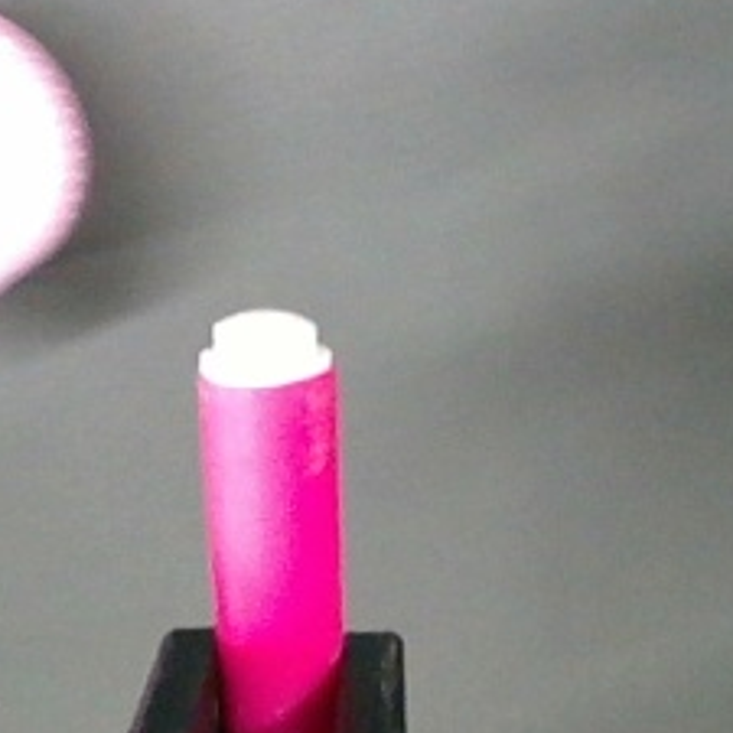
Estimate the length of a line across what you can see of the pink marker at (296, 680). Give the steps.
Real size ≈ 1.3 cm
Endpoints: (223, 682), (340, 679)
Apparent size = √((340 − 223)² + (682 − 679)²) = 117 px
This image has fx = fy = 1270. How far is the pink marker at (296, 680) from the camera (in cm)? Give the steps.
Distance = focal length × real size ÷ apparent size = 1270 × 1.3 ÷ 117 = 14.1 cm
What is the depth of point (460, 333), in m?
0.340
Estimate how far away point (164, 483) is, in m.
0.365
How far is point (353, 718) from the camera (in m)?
0.138
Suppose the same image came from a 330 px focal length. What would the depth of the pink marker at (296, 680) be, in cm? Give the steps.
Distance = focal length × real size ÷ apparent size = 330 × 1.3 ÷ 117 = 3.7 cm
